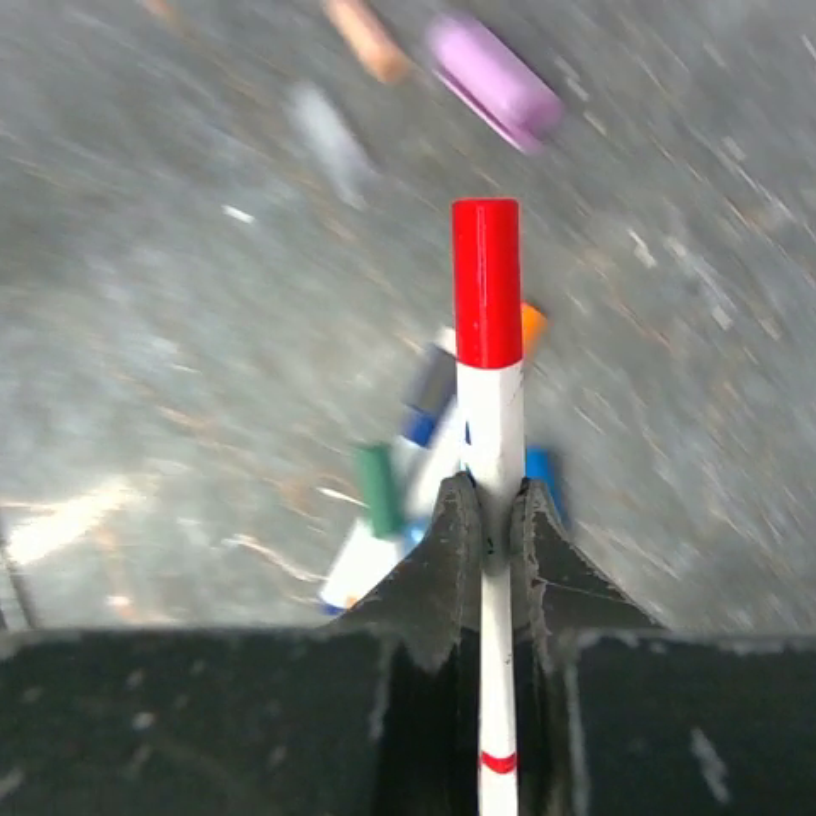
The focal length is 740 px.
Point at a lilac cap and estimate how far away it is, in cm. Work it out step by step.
Location: (485, 75)
Edges: (469, 104), (515, 54)
Span in the image = sqrt((515 - 469)**2 + (104 - 54)**2) = 68 px
Real span ~ 2.1 cm
Distance from the camera = focal length * real span / span in the image = 740 * 2.1 / 68 = 22.9 cm
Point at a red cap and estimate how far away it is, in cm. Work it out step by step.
Location: (485, 216)
Edges: (483, 198), (490, 368)
Span in the image = sqrt((490 - 483)**2 + (368 - 198)**2) = 170 px
Real span ~ 3.0 cm
Distance from the camera = focal length * real span / span in the image = 740 * 3.0 / 170 = 13.1 cm
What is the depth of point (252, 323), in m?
0.275
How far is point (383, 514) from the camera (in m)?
0.239
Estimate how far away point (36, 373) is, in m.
0.300
